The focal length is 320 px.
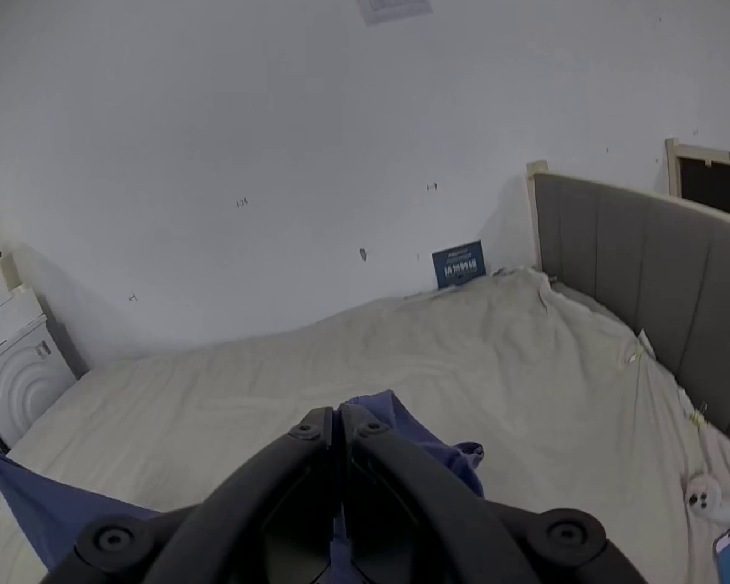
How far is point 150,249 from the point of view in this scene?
954 millimetres

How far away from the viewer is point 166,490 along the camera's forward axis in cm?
45.9

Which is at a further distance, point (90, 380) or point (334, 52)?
point (90, 380)

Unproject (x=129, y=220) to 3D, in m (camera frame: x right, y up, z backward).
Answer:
(-0.848, 0.248, -0.910)

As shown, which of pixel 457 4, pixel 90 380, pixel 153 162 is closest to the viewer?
pixel 457 4

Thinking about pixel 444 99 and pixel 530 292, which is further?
pixel 444 99

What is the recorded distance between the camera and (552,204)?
703 millimetres

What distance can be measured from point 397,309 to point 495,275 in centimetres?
32.6

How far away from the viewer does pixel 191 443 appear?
1.912 ft

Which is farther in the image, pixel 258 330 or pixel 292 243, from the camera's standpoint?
pixel 258 330

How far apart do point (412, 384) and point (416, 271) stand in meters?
0.486

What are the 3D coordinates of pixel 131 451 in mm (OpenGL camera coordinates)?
(-549, -398, -559)

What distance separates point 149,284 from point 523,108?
4.774ft

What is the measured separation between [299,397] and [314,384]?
0.048m

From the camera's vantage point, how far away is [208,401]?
28.50 inches

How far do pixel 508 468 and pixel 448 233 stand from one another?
74.4 cm

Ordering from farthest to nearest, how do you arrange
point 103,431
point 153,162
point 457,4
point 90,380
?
point 90,380, point 153,162, point 457,4, point 103,431

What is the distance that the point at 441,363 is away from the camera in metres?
0.647

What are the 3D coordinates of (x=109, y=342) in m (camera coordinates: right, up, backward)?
(-1.132, -0.246, -1.100)

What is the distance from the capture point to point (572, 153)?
0.882 metres

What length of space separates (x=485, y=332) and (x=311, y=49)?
0.918 metres

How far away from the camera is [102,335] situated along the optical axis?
108.7cm

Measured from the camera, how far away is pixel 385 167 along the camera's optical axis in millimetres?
897
